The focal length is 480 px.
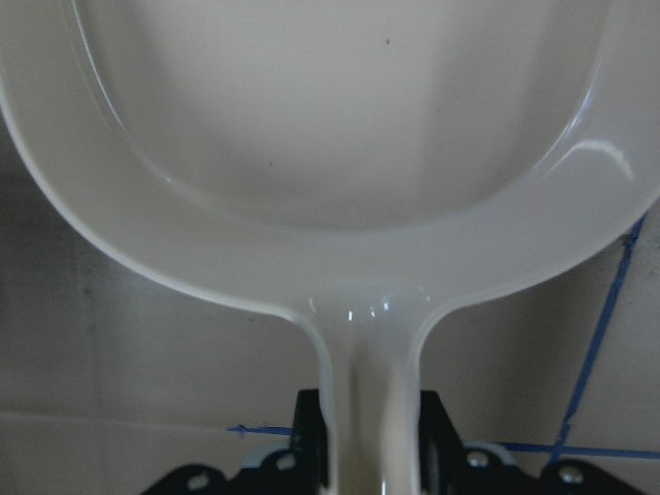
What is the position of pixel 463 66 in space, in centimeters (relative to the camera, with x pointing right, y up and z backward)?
(5.3, 7.3, -19.4)

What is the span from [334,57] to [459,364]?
0.332 meters

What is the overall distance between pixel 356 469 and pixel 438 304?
59mm

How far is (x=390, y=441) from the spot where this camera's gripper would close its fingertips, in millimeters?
23

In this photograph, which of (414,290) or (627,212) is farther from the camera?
(627,212)

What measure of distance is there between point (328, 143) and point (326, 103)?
0.052 feet

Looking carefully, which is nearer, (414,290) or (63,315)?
(414,290)

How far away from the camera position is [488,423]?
1.518 ft

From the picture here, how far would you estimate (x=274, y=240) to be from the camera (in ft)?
0.657

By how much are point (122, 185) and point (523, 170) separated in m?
0.166

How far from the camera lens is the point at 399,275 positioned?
17.9 cm

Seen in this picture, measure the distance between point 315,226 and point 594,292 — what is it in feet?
1.010

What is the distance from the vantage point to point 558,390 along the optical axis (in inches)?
17.52

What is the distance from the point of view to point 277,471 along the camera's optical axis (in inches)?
4.29

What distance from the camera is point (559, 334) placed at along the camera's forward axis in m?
0.422

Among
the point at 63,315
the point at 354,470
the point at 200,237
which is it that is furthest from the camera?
the point at 63,315

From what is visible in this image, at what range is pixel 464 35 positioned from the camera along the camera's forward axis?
19.0cm

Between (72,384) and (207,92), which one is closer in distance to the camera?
(207,92)

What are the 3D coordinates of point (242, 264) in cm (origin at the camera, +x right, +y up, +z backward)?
(-3.4, -0.7, -18.5)

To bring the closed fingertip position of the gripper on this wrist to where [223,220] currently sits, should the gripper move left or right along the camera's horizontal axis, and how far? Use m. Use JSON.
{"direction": "left", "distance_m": 0.058}

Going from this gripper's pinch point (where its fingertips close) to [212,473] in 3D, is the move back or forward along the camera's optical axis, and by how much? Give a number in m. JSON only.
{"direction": "back", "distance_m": 0.053}

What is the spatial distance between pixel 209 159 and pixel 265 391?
30.7cm

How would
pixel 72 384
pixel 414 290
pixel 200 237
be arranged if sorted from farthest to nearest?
pixel 72 384 > pixel 200 237 > pixel 414 290

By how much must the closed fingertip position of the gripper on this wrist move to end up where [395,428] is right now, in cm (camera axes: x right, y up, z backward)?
(0.7, 0.5, 2.1)

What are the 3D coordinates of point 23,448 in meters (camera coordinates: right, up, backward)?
(-0.321, -0.208, -0.494)

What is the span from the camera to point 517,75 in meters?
0.195

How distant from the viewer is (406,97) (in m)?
0.194
